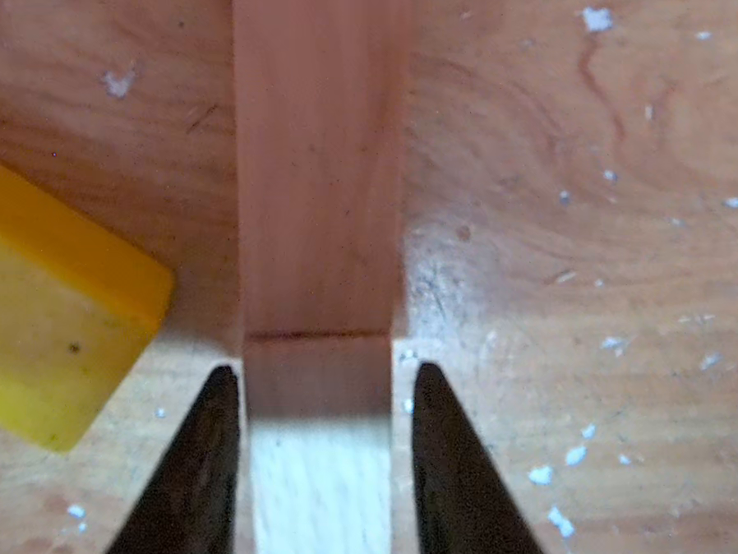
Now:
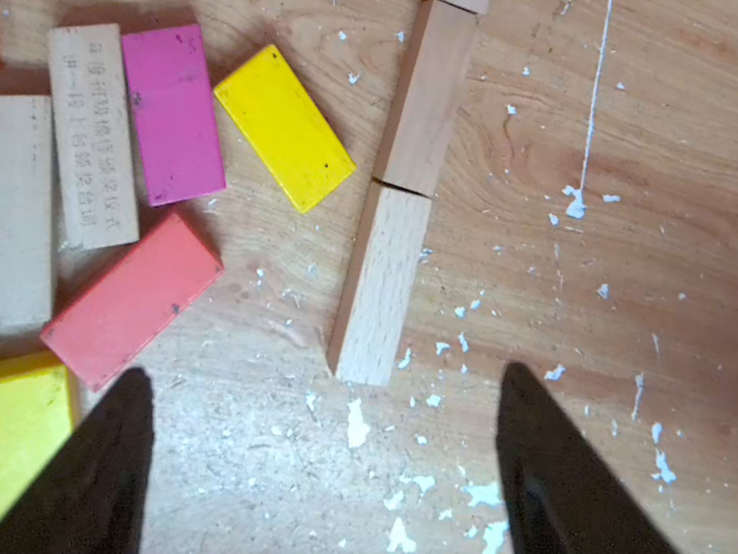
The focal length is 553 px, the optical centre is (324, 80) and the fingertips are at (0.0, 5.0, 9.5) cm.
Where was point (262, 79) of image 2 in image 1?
out of view
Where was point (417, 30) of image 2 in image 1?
out of view
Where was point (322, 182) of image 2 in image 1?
[78, 386]
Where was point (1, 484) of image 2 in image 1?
out of view
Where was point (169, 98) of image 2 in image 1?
out of view
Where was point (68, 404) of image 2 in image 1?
out of view
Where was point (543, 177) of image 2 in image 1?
[719, 160]
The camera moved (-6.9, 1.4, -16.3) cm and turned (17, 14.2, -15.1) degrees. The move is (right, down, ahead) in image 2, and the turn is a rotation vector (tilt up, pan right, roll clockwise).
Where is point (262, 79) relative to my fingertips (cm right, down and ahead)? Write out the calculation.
In image 1: out of view, so can't triangulate
Estimated depth: about 21.5 cm
Right of the camera = (x - centre x) * depth / focal length = (262 - 324) * 21.5 / 553 = -2.4 cm
Down from the camera = (y - centre y) * depth / focal length = (79 - 80) * 21.5 / 553 = 0.0 cm
From the fingertips = (right, down, depth) - fingertips = (-2.4, 0.0, 21.5) - (0.0, 5.0, 9.5) = (-2.4, -5.0, 12.0) cm
Is that point where the fingertips would close? no
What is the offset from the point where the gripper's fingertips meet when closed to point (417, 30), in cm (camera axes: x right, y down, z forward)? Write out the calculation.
In image 1: out of view, so can't triangulate
Estimated depth: about 24.1 cm
Right of the camera: about 4.1 cm
Down from the camera: about -2.0 cm
From the fingertips = (right, down, depth) - fingertips = (4.1, -2.0, 24.1) - (0.0, 5.0, 9.5) = (4.1, -7.0, 14.6) cm
Is that point where the fingertips would close? no
